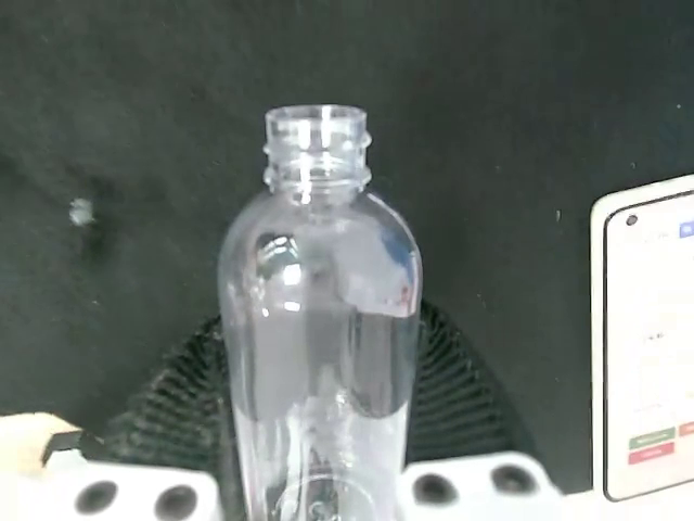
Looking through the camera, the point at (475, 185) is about one hundred eighty-six millimetres away.
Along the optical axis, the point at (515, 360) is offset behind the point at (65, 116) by fifty-four millimetres.
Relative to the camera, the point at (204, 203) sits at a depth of one hundred seventy-six millimetres.
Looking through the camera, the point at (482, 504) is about seventy-four millimetres away.
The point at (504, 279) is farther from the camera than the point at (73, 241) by twenty-seven millimetres.
